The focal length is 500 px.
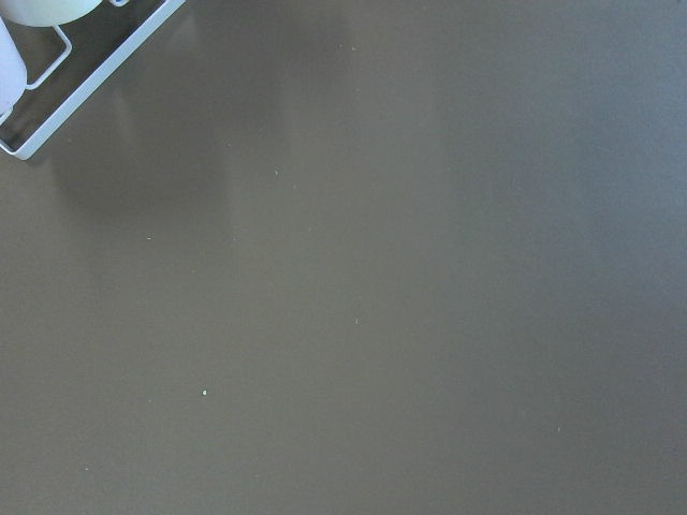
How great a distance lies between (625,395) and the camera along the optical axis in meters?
0.367

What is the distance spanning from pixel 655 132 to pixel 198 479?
0.425m

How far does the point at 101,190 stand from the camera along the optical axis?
35.8cm

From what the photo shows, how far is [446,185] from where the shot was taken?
1.220 feet

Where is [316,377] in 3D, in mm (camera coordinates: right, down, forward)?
(-20, 83, 356)

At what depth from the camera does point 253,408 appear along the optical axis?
352mm

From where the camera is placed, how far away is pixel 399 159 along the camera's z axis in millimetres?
371

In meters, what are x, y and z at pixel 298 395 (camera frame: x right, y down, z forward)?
(-0.032, 0.096, 0.355)

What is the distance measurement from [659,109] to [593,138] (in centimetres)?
6.0

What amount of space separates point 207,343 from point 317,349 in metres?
0.078

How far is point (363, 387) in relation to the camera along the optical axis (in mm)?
358

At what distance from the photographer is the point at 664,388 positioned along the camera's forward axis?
0.369 meters

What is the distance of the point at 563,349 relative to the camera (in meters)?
0.367

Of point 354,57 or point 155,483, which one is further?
point 354,57

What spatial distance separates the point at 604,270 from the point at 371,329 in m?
0.180

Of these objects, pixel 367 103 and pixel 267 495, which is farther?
pixel 367 103

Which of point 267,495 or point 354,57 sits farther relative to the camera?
point 354,57

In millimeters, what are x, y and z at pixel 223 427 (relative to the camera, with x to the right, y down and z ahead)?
(-84, 117, 350)

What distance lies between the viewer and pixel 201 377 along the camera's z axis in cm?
35.2

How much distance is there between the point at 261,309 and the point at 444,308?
0.437 feet

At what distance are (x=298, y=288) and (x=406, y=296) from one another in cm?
7.8
